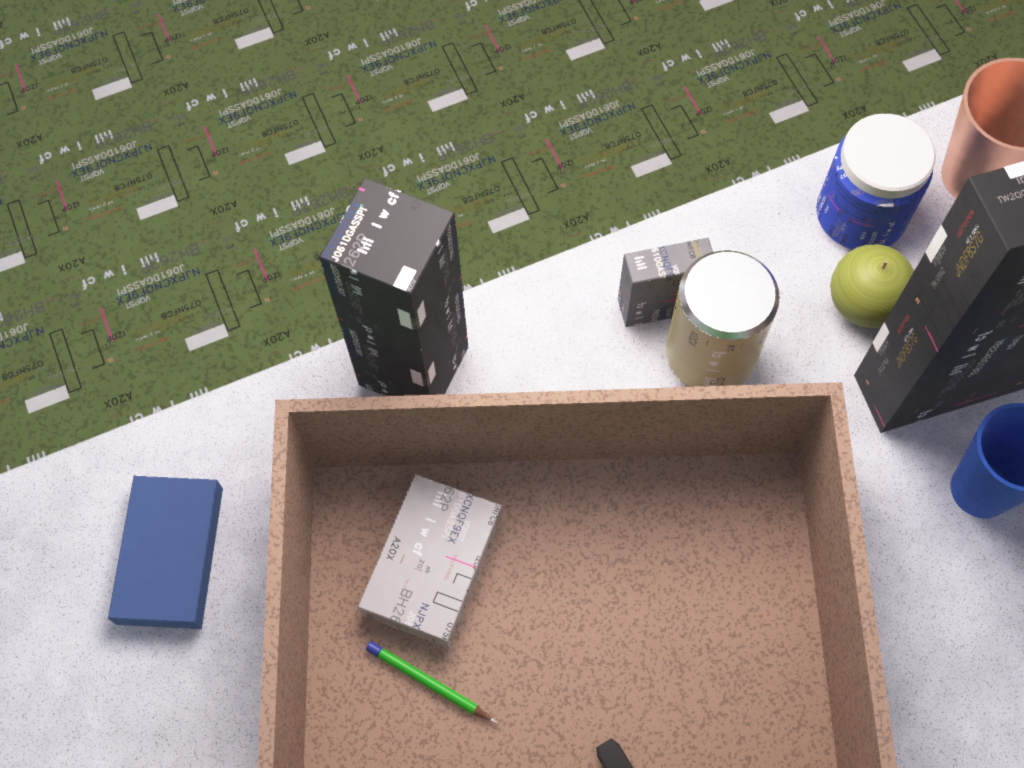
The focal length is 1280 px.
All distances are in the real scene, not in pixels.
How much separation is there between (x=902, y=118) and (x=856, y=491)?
32.7cm

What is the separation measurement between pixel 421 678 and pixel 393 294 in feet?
0.95

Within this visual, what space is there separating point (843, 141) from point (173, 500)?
59.8 cm

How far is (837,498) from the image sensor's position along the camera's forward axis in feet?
2.92

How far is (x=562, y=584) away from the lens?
0.97 metres

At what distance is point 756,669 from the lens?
941mm

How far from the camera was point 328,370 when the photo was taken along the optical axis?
104.3 cm

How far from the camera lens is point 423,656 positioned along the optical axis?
0.95m

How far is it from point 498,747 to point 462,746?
26 millimetres

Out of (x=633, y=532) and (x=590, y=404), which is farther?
(x=633, y=532)

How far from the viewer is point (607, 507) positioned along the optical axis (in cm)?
99.1

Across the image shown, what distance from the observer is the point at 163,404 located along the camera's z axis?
1.78 metres

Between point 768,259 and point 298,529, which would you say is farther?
point 768,259

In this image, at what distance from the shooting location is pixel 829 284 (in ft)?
3.51

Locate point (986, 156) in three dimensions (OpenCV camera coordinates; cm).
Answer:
(37.8, -18.1, 102.0)

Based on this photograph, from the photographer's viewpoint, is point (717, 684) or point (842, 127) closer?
point (717, 684)

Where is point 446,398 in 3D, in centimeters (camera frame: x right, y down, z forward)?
(-4.6, 1.0, 90.2)
